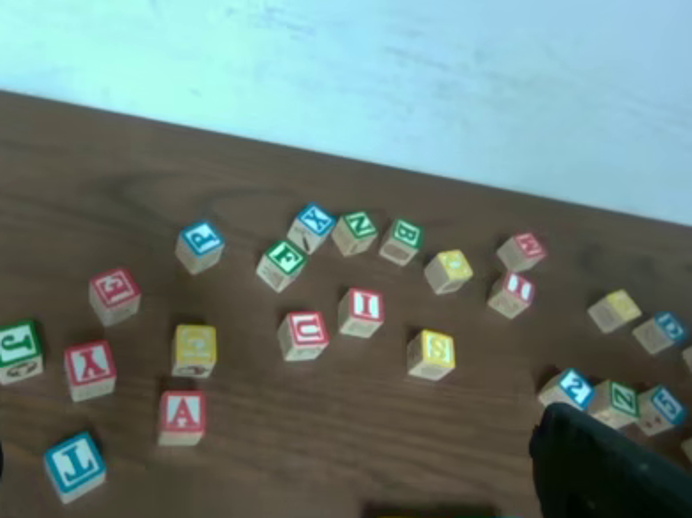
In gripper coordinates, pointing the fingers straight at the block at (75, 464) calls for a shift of 12 cm left and 22 cm down.
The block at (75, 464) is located 32 cm from the end effector's fingertips.
